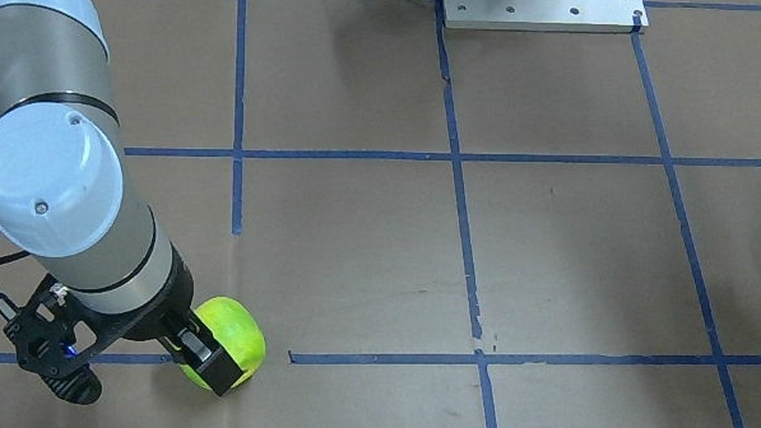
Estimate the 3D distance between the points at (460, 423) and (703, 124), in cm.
47.8
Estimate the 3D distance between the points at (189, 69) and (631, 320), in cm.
55.6
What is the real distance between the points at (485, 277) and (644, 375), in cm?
17.9
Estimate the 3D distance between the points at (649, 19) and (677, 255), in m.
0.33
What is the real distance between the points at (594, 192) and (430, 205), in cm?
18.3
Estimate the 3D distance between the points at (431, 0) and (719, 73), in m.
0.35
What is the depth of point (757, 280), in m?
0.92
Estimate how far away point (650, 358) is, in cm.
87.3
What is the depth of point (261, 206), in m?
0.94
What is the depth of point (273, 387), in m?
0.84
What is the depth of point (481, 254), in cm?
92.7
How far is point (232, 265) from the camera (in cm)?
90.3
